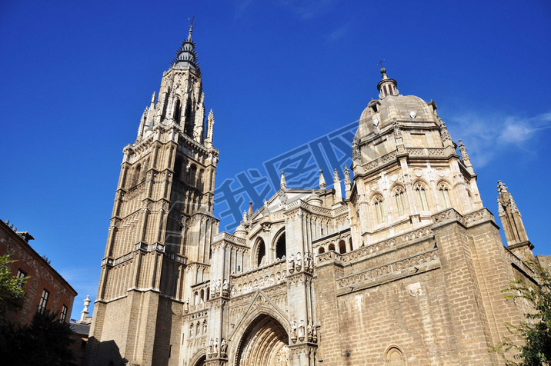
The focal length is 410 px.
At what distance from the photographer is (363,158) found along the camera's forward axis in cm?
2727

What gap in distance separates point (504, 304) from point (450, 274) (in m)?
1.96

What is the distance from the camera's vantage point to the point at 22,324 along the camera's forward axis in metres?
21.2

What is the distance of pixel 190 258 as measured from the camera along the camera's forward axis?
126 feet

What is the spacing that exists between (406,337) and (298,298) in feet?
29.8

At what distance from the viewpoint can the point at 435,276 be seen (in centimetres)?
1614

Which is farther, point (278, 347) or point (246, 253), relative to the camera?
point (246, 253)

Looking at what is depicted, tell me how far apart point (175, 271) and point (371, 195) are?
66.0ft

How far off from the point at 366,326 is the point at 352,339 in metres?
0.89

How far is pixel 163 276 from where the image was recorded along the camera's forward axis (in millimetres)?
35594

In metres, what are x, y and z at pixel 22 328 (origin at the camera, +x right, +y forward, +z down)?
(-11.79, 19.34, 6.80)

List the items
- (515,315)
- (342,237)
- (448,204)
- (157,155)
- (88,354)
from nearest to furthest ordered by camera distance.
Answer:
(515,315) → (448,204) → (342,237) → (88,354) → (157,155)

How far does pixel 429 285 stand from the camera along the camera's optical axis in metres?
16.2

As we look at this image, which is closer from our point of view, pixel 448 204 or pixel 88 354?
pixel 448 204

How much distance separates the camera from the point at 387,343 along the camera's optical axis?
53.9ft

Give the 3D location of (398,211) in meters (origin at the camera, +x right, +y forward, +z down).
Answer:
(6.95, 23.50, 1.59)

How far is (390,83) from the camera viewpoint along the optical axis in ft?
103

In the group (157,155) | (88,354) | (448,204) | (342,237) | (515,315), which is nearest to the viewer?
(515,315)

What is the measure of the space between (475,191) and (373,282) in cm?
1055

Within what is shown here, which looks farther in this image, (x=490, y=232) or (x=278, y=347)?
(x=278, y=347)

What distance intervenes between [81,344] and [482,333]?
3408 cm

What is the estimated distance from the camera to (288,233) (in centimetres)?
2791

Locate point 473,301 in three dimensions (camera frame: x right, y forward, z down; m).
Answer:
(6.95, 14.55, 4.17)
